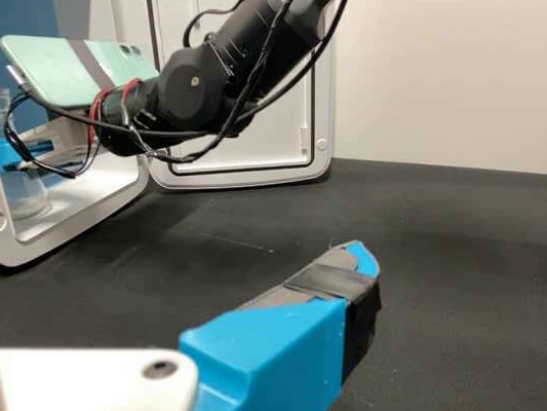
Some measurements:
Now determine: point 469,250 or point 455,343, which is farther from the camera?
point 469,250
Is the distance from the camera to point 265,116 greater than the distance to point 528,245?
yes
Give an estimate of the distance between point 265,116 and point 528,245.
around 377 mm
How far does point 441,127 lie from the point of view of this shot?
around 749 mm
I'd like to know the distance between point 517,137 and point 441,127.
around 115 mm
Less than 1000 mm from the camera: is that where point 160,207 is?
yes
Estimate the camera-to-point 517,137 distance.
around 720 mm
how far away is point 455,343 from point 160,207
around 418 mm
